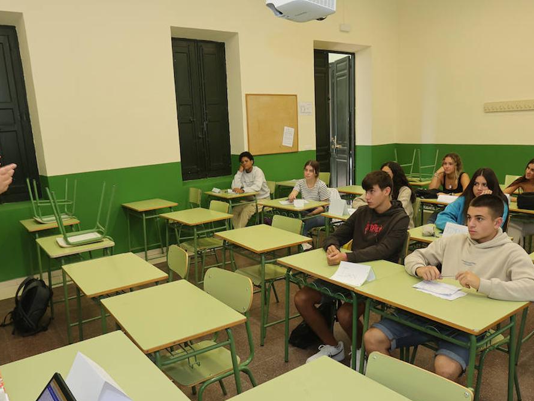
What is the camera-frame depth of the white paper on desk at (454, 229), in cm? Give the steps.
Edges: (442, 232), (467, 232)
Actual span across the view: about 16.2 cm
Apparent span = 467 - 442 = 25 px
Focal length: about 430 px
Distance = focal length * actual span / apparent span = 430 * 16.2 / 25 = 278.6 cm
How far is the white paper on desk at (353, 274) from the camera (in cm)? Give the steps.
Edges: (334, 272), (375, 278)
Actual span across the view: about 22.8 cm
Apparent span = sqrt((375 - 334)^2 + (278 - 272)^2) = 41 px
Distance = focal length * actual span / apparent span = 430 * 22.8 / 41 = 239.1 cm
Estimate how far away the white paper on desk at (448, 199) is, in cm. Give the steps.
Edges: (437, 195), (456, 198)
Actual span across the view: about 20.2 cm
Apparent span = sqrt((456 - 437)^2 + (198 - 195)^2) = 19 px
Distance = focal length * actual span / apparent span = 430 * 20.2 / 19 = 457.2 cm
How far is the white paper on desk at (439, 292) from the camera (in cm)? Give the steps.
Edges: (416, 283), (464, 295)
Actual span across the view: about 24.5 cm
Apparent span = sqrt((464 - 416)^2 + (295 - 283)^2) = 49 px
Distance = focal length * actual span / apparent span = 430 * 24.5 / 49 = 215.0 cm
